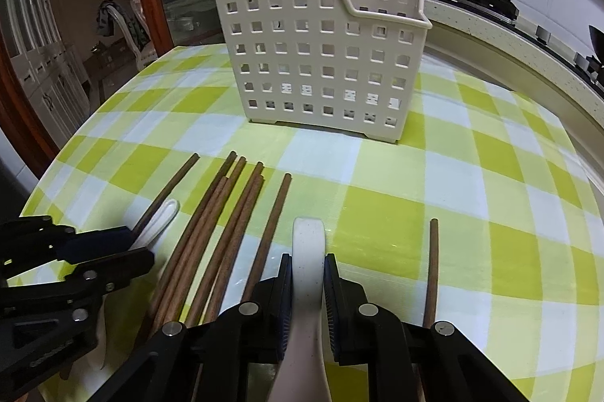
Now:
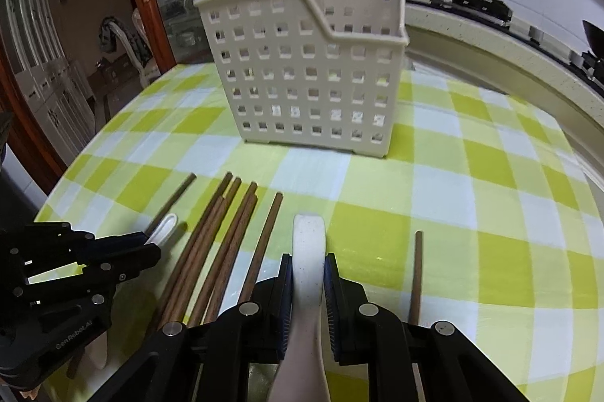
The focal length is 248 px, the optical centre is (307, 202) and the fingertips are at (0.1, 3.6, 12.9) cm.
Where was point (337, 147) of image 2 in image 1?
[348, 130]
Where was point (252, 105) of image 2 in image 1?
[261, 81]
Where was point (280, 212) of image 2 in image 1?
[289, 194]
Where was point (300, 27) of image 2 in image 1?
[320, 2]
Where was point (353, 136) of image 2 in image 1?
[366, 119]
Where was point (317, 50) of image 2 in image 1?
[337, 27]
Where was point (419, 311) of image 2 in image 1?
[436, 301]
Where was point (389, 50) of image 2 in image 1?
[411, 32]
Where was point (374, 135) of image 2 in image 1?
[388, 118]
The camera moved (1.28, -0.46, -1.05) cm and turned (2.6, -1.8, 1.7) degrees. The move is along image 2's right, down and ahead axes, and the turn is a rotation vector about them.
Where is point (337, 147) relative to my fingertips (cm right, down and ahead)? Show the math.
In image 1: (348, 130)
Lens distortion: small
Corrected for the turn = (348, 130) rotated by (-2.6, 1.8, -1.7) degrees = (354, 140)
Disparity in x = 354 - 337 = 17 px
Pixels from centre = 354 - 307 = 47 px
Depth = (focal length * move right - pixels from centre * move ahead) / disparity = (248 * 1.28 - 47 * (-1.05)) / 17 = (317.44 - (-49.35)) / 17 = 366.79 / 17 = 21.6 cm
Right of the camera ~ 2.7 cm
Down from the camera ~ -4.9 cm
Offset = (right, down, depth) - fingertips = (2.7, -4.9, 21.6) - (0.1, 3.6, 12.9) = (2.6, -8.5, 8.7) cm
Would the fingertips close on that exact spot? no
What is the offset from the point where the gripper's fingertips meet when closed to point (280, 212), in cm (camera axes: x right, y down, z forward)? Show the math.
In image 1: (289, 194)
Lens distortion: small
Corrected for the turn = (289, 194) rotated by (-2.6, 1.8, -1.7) degrees = (297, 206)
Disparity in x = 297 - 280 = 17 px
Pixels from centre = 297 - 307 = -10 px
Depth = (focal length * move right - pixels from centre * move ahead) / disparity = (248 * 1.28 - (-10) * (-1.05)) / 17 = (317.44 - 10.5) / 17 = 306.94 / 17 = 18.1 cm
Right of the camera = (x - centre x) * depth / focal length = (280 - 307) * 18.1 / 248 = -2.0 cm
Down from the camera = (y - centre y) * depth / focal length = (212 - 202) * 18.1 / 248 = 0.7 cm
Offset = (right, down, depth) - fingertips = (-2.0, 0.7, 18.1) - (0.1, 3.6, 12.9) = (-2.1, -2.9, 5.2) cm
Would the fingertips close on that exact spot? no
